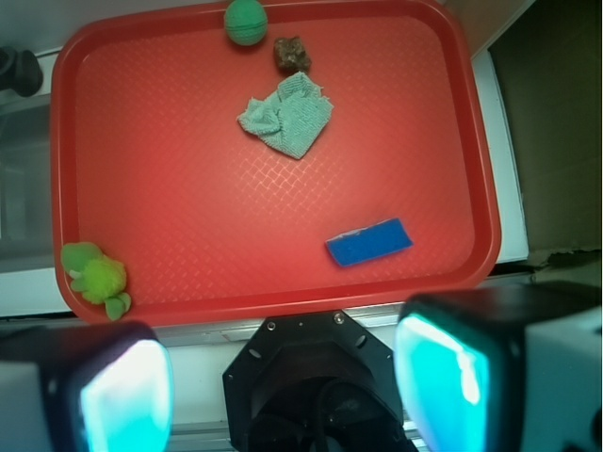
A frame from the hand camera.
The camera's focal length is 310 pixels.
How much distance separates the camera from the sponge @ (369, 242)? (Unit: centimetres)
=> 26.2 centimetres
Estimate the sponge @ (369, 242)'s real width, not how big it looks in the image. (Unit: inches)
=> 1.1 inches
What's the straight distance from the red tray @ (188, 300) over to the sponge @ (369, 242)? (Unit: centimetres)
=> 16.7 centimetres
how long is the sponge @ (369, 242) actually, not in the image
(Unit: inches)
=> 2.7 inches
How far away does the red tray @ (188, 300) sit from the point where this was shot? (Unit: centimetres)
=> 27.6 centimetres
